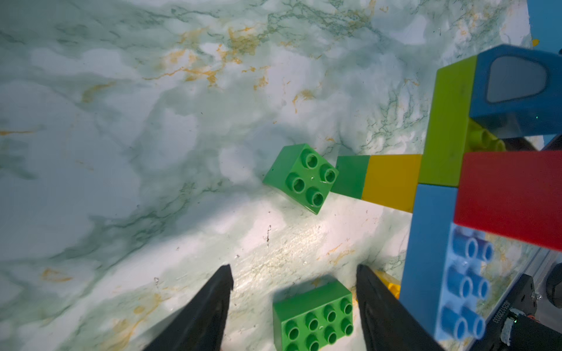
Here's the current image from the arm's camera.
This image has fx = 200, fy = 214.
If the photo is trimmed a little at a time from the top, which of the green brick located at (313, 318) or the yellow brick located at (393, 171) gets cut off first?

the yellow brick

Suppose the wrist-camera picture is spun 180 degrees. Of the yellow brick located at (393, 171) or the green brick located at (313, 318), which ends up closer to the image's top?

the green brick

